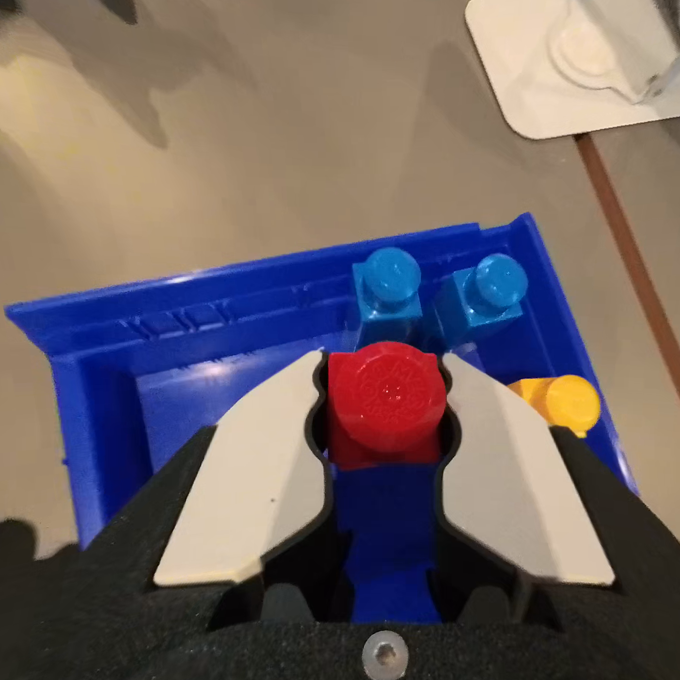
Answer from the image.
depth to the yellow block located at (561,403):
7 in
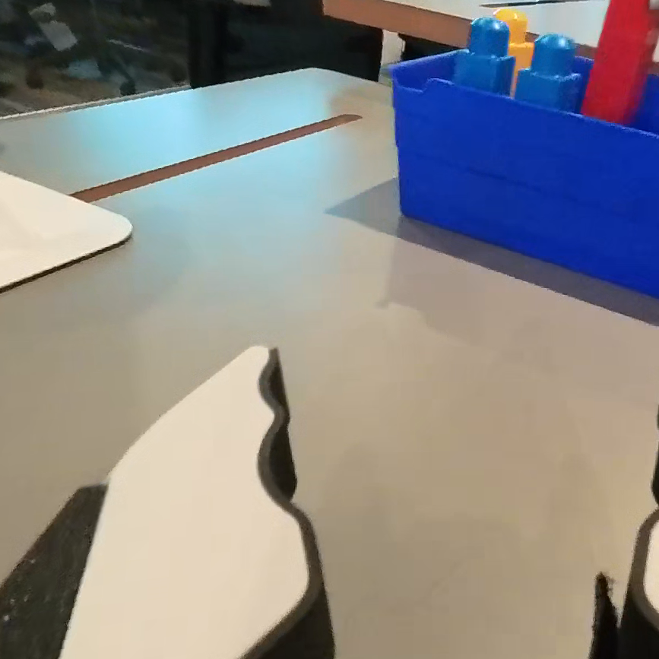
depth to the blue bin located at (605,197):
14 in
